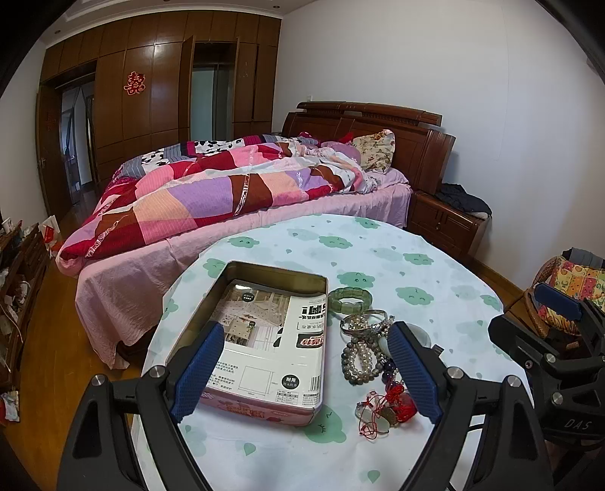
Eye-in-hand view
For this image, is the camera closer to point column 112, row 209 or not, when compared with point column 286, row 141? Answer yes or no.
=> Yes
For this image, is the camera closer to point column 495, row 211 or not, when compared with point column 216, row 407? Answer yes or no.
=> No
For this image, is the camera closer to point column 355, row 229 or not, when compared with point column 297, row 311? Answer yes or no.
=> No
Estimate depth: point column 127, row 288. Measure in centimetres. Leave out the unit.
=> 63.0
